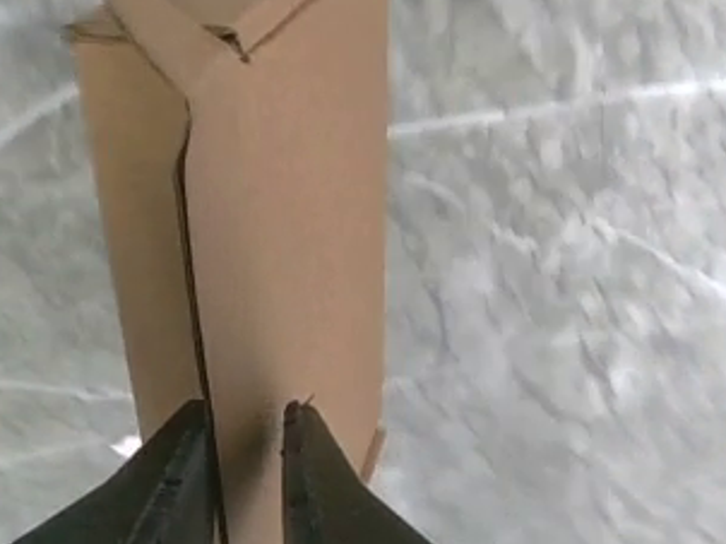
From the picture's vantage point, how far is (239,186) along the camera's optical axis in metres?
0.134

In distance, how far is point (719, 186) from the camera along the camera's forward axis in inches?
10.75

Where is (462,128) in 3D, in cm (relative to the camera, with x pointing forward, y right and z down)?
(23.5, 2.4, -3.5)

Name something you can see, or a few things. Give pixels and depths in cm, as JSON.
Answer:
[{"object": "paper box", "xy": [299, 169], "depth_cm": 16.0}]

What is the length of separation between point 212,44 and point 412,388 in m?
0.165

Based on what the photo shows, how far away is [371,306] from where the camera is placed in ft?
0.743

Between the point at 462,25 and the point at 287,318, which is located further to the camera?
the point at 462,25

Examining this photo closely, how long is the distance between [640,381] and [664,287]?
0.111 feet

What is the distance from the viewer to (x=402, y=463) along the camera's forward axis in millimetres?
285

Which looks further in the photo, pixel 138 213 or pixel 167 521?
pixel 138 213

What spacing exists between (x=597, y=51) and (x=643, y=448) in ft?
0.466

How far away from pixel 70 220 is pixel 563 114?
0.124m

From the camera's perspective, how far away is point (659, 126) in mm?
255

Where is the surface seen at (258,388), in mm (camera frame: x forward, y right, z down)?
(149, -17, 19)

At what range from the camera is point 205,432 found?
0.133 m

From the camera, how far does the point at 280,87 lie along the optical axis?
14.7 centimetres

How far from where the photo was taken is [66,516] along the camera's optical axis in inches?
3.73

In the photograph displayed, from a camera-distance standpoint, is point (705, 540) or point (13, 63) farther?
point (705, 540)
